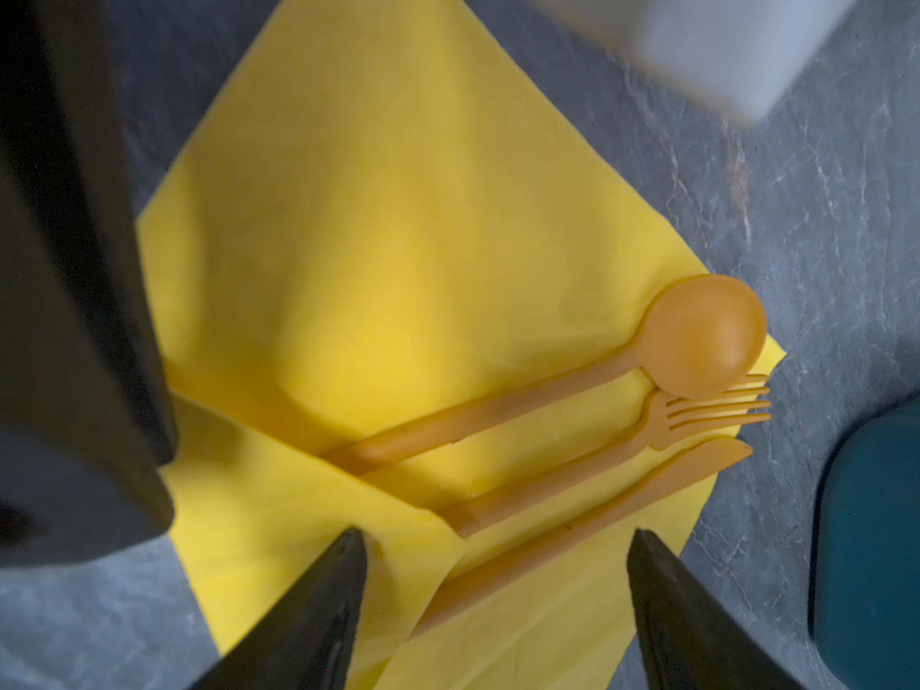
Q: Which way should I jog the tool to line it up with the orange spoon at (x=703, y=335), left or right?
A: right
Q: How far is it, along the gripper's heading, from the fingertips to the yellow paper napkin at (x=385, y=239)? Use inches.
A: around 1.5 in
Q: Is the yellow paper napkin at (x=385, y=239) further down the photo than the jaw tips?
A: no
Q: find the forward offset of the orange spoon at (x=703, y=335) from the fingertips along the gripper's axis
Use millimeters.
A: around 54 mm
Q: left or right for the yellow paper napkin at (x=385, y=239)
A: left
